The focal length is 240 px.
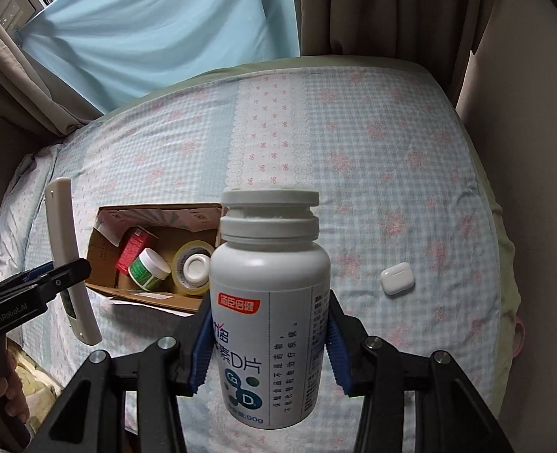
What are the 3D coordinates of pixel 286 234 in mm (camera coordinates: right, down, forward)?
(3, 3, 86)

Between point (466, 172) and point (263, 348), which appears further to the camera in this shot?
point (466, 172)

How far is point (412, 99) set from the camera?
1.646 ft

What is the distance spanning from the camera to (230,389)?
0.090m

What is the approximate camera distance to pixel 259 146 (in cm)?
47.9

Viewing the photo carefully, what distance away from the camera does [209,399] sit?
0.330 metres

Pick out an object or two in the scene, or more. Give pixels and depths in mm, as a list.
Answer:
- open cardboard box (106, 241): 399 mm
- remote (69, 257): 146 mm
- green-labelled jar (148, 269): 354 mm
- white earbud case (397, 277): 360 mm
- red carton (132, 251): 393 mm
- checked bedspread (366, 154): 450 mm

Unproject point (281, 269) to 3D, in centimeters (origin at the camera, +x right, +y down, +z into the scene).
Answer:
(0.1, 1.5, 8.2)

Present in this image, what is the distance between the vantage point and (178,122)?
1.723ft

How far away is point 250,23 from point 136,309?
90.7 cm

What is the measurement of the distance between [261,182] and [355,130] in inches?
9.19

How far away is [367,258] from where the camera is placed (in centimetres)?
38.4

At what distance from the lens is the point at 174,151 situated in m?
0.494

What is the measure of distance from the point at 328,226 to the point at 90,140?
2.492 feet

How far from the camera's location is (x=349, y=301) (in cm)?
36.5

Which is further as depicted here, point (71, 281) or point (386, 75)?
point (386, 75)

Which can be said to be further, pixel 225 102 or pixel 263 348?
pixel 225 102

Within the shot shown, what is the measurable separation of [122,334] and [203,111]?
1.760 ft
